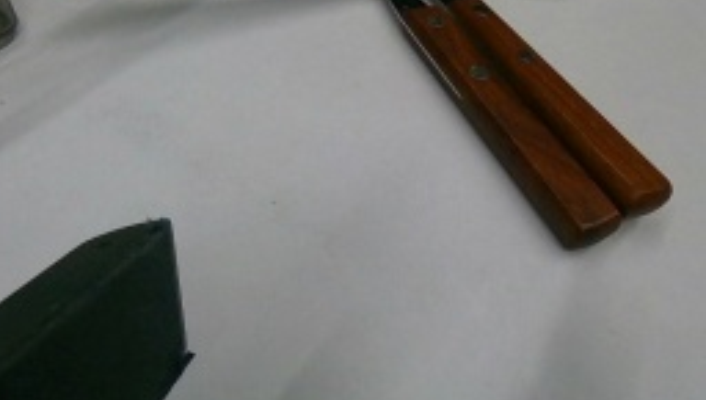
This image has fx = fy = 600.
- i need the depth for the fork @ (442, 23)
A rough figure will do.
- 19 cm
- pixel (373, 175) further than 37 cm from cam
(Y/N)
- N
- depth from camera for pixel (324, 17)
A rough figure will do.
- 21 cm
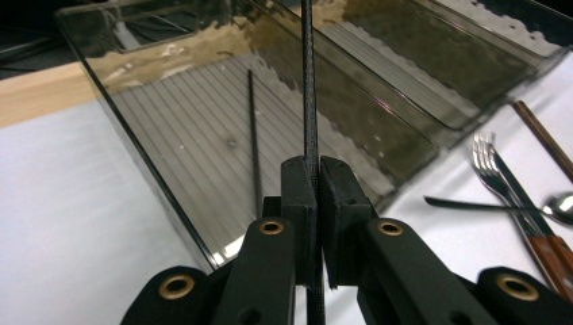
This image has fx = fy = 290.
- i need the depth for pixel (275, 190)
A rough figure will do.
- 24 cm
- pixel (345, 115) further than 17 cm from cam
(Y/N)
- Y
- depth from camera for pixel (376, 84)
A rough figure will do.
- 23 cm
